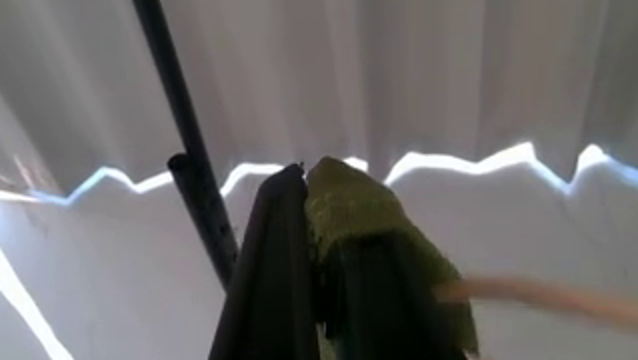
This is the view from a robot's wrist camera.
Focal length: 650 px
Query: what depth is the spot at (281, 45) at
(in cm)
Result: The spot at (281, 45) sits about 132.1 centimeters away.
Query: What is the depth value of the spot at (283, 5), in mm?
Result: Close to 1249 millimeters.
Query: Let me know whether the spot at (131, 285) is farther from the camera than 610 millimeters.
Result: yes
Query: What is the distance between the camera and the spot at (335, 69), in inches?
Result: Maybe 53.6 inches.
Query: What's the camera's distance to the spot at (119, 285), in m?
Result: 1.450 meters, roughly.
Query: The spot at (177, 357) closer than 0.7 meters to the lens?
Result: no
